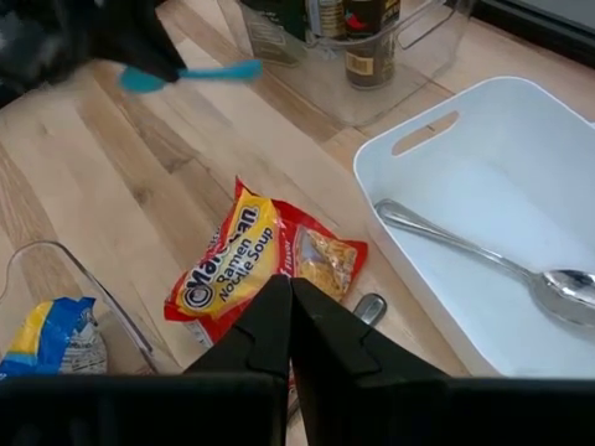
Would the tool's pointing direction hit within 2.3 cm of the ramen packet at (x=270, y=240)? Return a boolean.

False

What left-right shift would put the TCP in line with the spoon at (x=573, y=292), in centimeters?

Something like 19.8 cm to the right.

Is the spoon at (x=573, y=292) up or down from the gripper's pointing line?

In the gripper frame, the vertical direction toward the spoon at (x=573, y=292) is down.

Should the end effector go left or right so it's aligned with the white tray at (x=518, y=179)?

Looks like right.

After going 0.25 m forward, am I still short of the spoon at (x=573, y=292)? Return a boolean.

False

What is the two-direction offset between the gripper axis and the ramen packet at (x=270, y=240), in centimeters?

You'd move 0.1 cm to the right and 5.6 cm down.

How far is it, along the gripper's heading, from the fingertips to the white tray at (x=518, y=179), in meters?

Estimated 0.217 m.

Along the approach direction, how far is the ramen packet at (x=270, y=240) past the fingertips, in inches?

Approx. 6.7 in.

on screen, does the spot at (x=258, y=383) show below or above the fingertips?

The spot at (x=258, y=383) appears below the fingertips in the image.

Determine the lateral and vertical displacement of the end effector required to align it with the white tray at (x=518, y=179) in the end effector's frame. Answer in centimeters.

The sideways and vertical offset from the gripper's axis to the white tray at (x=518, y=179) is 20.1 cm to the right and 2.2 cm down.

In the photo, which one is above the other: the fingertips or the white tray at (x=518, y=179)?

In the photo, the white tray at (x=518, y=179) is above the fingertips.

